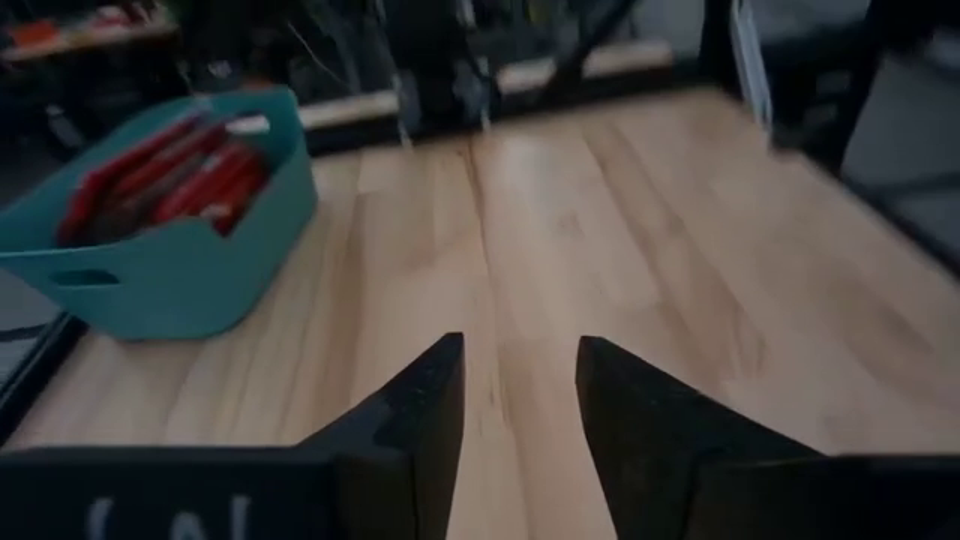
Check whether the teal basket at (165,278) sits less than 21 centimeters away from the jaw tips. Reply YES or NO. NO
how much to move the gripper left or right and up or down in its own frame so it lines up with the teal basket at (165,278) left 25.1 centimeters, down 7.2 centimeters
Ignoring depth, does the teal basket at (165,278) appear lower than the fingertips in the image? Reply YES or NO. NO
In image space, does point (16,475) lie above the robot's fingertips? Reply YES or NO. NO
